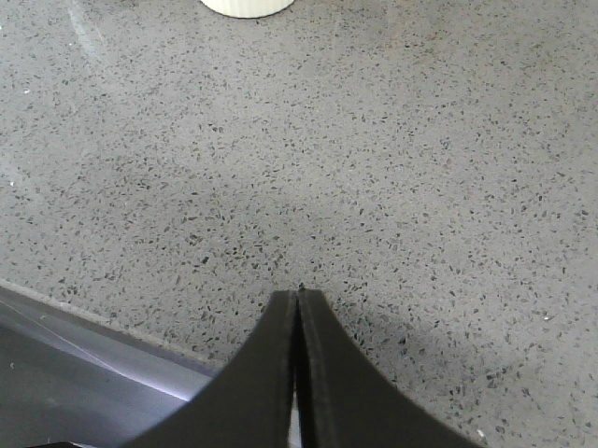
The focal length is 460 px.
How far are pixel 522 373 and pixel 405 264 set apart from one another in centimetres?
6.7

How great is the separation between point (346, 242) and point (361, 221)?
1.4cm

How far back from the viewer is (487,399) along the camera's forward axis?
0.194m

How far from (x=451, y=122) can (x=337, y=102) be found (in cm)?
6.7

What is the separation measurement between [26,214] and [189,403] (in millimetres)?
210

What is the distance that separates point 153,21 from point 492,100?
0.728 ft

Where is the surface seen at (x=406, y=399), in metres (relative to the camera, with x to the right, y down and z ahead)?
(0.017, 0.028, 0.069)

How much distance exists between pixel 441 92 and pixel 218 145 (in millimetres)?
137

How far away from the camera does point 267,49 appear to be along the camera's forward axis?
296 millimetres

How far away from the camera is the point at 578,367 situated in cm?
20.0

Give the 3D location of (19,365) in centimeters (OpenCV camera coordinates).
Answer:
(-12.3, 6.8, 20.7)

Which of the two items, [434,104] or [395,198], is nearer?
[395,198]

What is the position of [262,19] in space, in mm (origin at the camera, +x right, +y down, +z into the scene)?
(-23, -130, 310)

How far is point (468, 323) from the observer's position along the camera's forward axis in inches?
8.22

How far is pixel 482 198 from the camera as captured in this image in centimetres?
24.1

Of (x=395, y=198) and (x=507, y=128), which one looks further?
(x=507, y=128)

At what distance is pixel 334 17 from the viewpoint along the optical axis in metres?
0.312

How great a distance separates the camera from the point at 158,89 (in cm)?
27.8

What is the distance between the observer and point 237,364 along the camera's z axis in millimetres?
79

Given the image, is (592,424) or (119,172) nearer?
(592,424)

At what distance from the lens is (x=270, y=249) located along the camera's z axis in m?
0.227

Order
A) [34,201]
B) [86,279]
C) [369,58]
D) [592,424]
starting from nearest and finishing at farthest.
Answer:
[592,424]
[86,279]
[34,201]
[369,58]

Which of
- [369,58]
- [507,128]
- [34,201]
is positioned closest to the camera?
[34,201]
